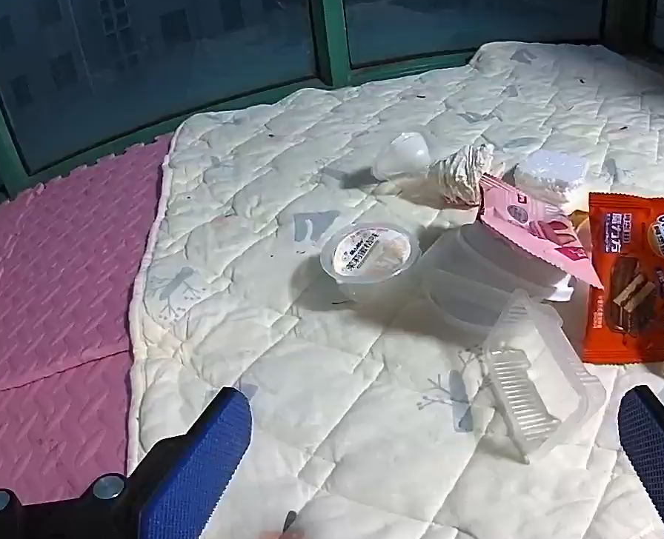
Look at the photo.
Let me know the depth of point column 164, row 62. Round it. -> It's roughly 66 centimeters from the lens.
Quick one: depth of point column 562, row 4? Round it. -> About 71 centimeters from the camera.
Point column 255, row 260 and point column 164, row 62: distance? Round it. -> My estimate is 47 centimeters.
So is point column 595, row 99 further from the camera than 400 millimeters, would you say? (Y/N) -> Y
